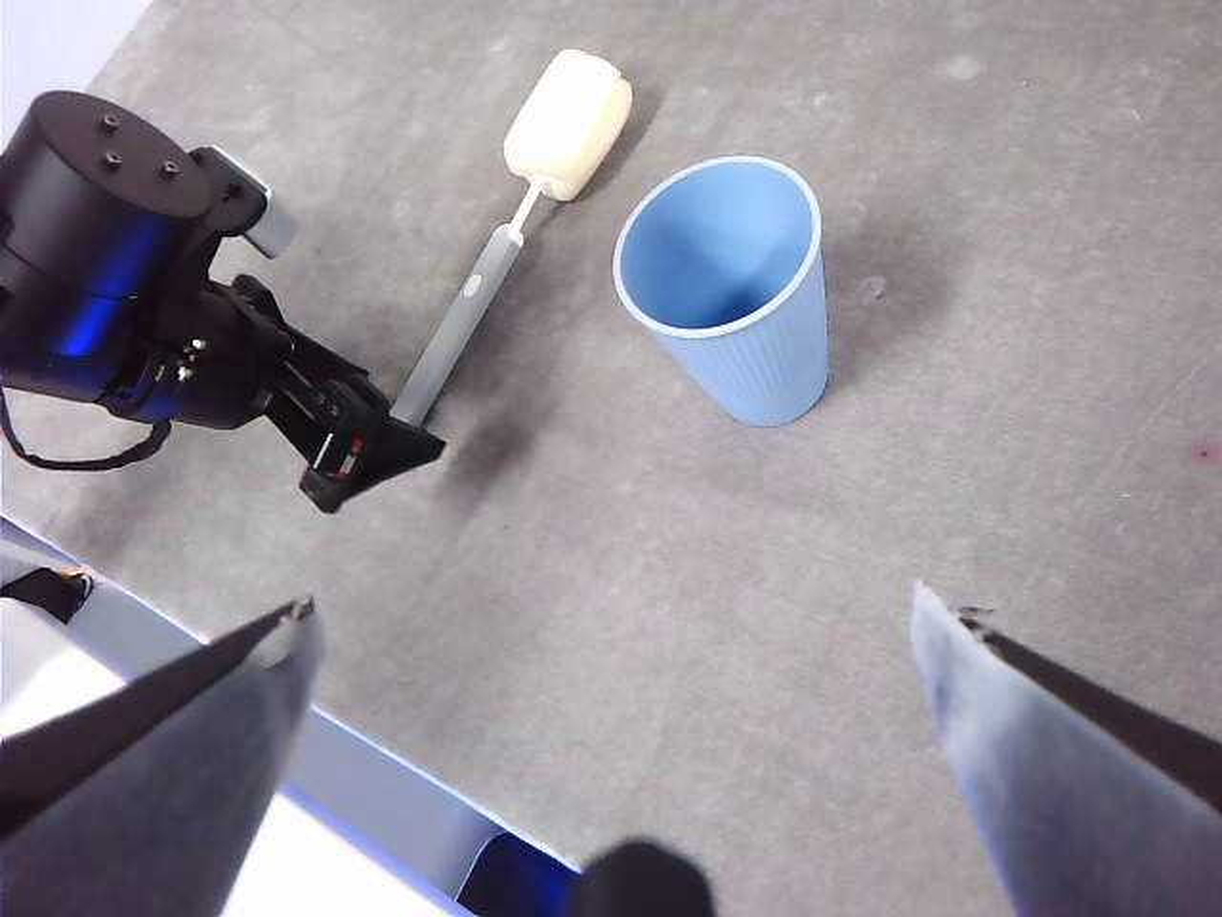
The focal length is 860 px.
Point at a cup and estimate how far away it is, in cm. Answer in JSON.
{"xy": [718, 256], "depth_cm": 38.7}
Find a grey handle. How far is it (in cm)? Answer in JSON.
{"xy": [499, 256], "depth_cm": 49.5}
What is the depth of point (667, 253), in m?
0.369
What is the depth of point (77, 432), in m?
0.591
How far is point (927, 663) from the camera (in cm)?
11.4
